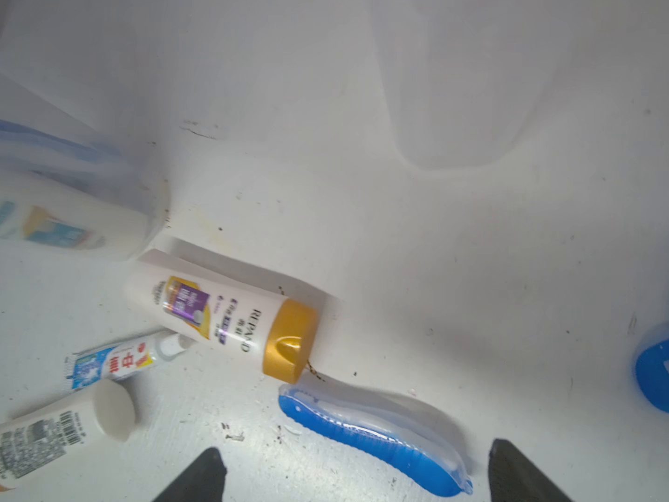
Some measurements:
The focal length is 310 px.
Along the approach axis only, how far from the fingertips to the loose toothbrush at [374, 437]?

Approx. 5.0 centimetres.

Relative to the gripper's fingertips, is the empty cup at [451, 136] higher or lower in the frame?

In the frame, the empty cup at [451, 136] appears higher than the gripper's fingertips.

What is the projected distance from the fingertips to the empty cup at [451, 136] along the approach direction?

13.5 centimetres more.

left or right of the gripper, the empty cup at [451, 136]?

Right!

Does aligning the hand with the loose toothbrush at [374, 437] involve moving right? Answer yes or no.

yes

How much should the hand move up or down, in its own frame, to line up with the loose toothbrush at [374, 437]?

It's 5.1 centimetres down.

